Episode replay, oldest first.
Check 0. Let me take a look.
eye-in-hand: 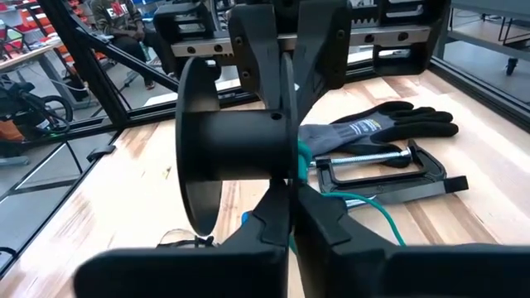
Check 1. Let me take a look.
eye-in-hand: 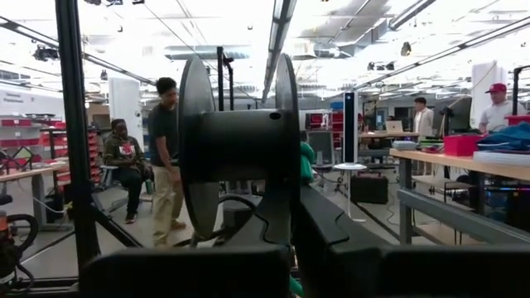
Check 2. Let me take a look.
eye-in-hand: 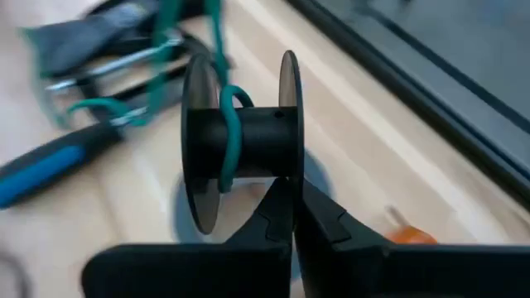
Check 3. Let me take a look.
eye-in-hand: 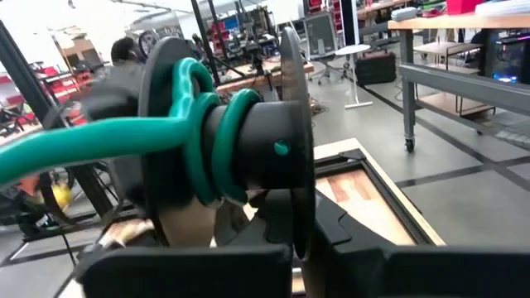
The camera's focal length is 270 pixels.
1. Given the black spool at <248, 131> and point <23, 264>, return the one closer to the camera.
Going with the black spool at <248, 131>.
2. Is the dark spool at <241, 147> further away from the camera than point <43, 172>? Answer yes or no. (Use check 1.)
No
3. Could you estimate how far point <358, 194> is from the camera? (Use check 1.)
I'd say 4.43 meters.
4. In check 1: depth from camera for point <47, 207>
The depth is 3.20 meters.
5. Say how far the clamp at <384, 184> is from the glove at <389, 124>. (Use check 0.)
0.12 meters
